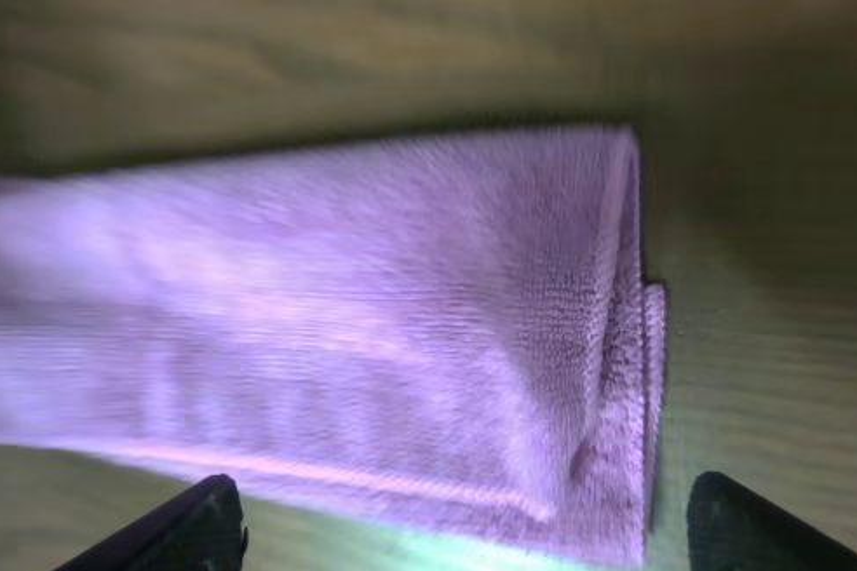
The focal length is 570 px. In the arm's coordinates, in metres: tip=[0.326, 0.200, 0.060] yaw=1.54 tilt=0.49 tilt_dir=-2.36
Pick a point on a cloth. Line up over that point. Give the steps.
Cloth: pixel (349, 324)
Spot straight below the gripper: (545, 416)
Offset right in the image ≈ -0.062 m
Offset up in the image ≈ 0.022 m
Image right, in the arm's axes = (cos(yaw), sin(yaw)) = (cos(1.54), sin(1.54)) = (0.031, 1.000)
Image up, in the arm's axes = (-sin(yaw), cos(yaw)) = (-1.000, 0.031)
Move = offset right × image right + offset up × image up = -0.062 × (0.031, 1.000) + 0.022 × (-1.000, 0.031) = (-0.024, -0.061) m
New position = tip + move = (0.326, 0.200) + (-0.024, -0.061) = (0.302, 0.139) m
Distance to move = √((-0.024)² + (-0.061)²) = 0.066 m
Already lined up (within 0.02 m)? 0.066 ≥ 0.02, so no
